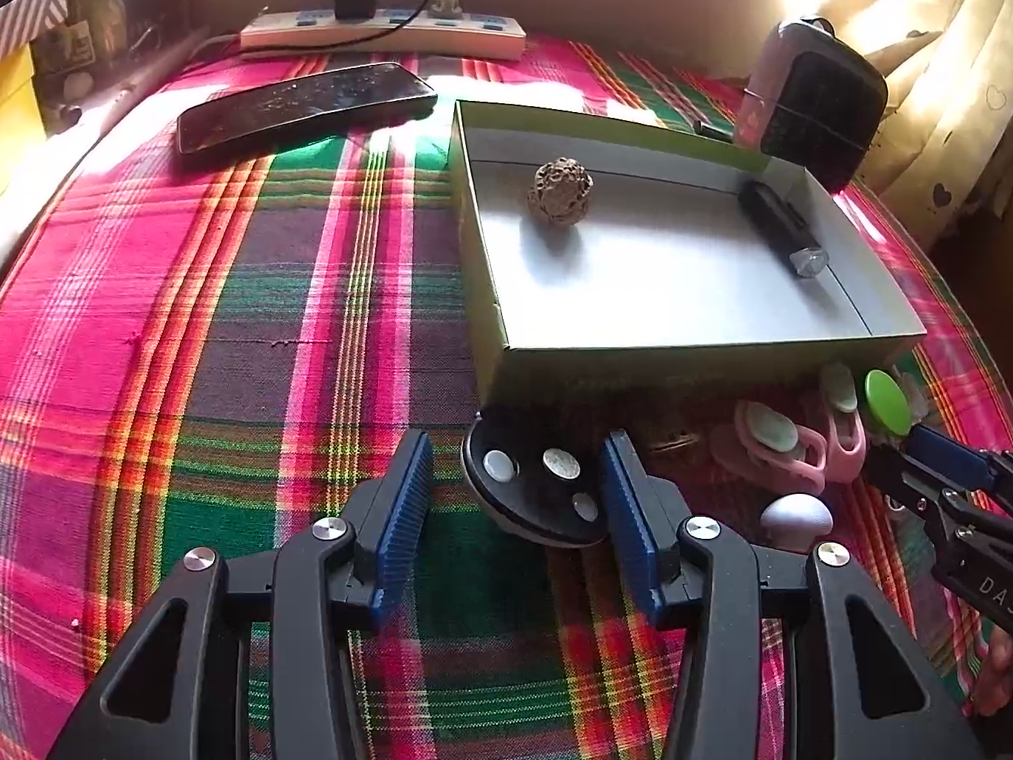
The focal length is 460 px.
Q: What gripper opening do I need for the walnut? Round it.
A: 1 inch
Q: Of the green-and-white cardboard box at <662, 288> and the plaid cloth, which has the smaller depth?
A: the plaid cloth
